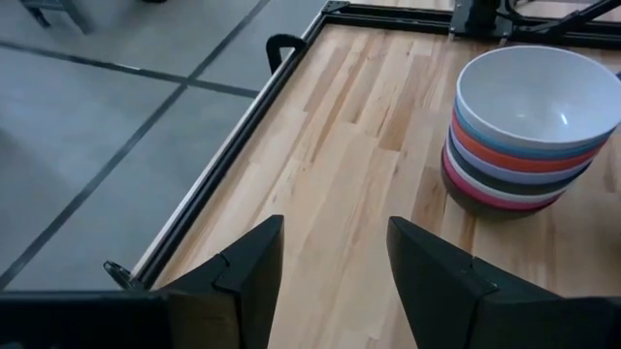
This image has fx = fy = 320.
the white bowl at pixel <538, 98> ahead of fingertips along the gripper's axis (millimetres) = 279
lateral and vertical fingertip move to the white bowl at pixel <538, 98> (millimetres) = right 253, up 18
